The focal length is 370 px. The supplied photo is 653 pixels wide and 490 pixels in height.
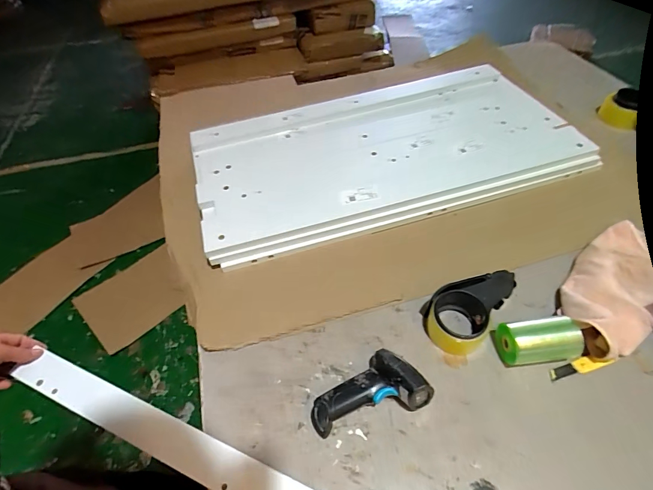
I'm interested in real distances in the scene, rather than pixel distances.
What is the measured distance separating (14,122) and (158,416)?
2.329 m

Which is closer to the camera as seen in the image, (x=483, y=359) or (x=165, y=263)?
(x=483, y=359)

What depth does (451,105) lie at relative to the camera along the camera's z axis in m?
0.868

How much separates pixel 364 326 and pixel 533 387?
24.8 centimetres

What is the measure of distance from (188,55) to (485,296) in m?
2.032

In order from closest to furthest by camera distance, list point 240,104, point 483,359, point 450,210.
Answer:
1. point 483,359
2. point 450,210
3. point 240,104

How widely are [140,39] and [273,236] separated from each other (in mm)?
1447

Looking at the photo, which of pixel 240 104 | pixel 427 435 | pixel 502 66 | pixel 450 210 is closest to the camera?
pixel 427 435

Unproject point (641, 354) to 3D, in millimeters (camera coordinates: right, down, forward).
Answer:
(449, 156, 525)

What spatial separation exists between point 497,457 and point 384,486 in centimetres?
14.6

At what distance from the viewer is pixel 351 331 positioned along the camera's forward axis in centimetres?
57.1

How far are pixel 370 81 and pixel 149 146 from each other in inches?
58.28

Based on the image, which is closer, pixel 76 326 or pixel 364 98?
pixel 364 98

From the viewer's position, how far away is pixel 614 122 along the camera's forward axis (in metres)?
0.851

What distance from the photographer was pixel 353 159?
0.740 m

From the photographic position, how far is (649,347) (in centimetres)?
53.6

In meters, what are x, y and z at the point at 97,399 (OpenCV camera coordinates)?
(-0.311, 0.210, 0.499)

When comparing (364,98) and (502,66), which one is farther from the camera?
(502,66)

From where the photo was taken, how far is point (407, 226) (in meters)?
0.695

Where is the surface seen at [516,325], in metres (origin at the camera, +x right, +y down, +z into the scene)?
(0.268, 0.113, 0.519)

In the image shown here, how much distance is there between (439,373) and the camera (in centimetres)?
53.0

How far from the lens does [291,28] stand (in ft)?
6.083

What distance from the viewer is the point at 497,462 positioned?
456mm
